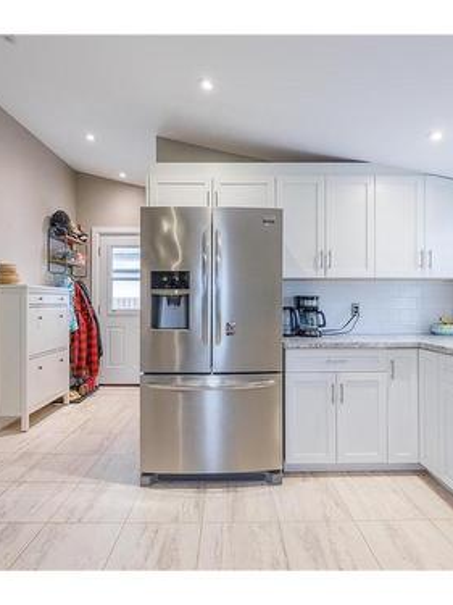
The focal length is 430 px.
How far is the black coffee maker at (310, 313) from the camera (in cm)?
336.5
